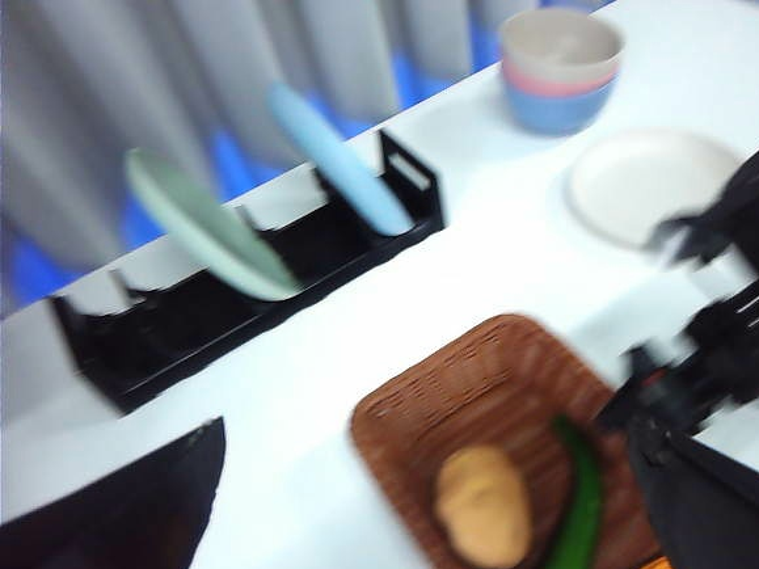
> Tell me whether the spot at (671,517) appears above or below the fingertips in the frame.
In the frame, the spot at (671,517) is below the fingertips.
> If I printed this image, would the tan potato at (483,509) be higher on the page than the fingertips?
No.
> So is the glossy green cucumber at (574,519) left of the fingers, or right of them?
My answer: right.
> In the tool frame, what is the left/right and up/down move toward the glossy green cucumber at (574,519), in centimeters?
Shift 10.8 cm right and 22.7 cm down.
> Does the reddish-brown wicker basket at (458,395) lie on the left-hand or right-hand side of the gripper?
Right!
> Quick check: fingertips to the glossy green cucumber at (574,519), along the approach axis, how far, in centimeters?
24.9 cm more.
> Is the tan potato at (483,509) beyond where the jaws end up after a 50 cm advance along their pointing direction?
no
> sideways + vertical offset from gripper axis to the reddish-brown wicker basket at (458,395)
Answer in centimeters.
It's 2.6 cm right and 18.5 cm down.
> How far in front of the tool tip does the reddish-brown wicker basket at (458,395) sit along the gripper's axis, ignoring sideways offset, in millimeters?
Around 366 mm to go.
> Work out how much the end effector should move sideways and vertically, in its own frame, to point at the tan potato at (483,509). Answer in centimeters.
It's 3.8 cm right and 20.4 cm down in the gripper's frame.
